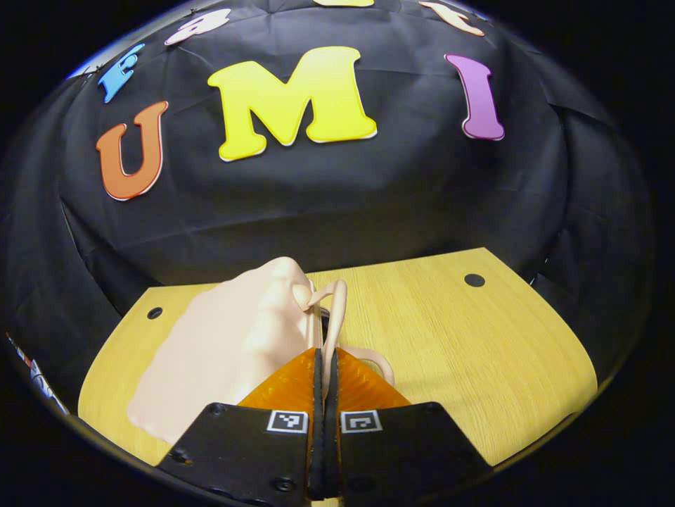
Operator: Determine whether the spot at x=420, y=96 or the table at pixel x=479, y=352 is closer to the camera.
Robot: table at pixel x=479, y=352
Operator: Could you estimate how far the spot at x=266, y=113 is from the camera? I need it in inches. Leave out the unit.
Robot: 14.5
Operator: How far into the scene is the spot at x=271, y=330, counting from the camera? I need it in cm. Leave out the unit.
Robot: 15.5
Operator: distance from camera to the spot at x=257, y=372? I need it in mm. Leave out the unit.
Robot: 120
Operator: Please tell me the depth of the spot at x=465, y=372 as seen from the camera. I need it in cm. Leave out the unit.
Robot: 24.8
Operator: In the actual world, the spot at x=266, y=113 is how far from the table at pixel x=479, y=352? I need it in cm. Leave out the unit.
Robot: 63.9
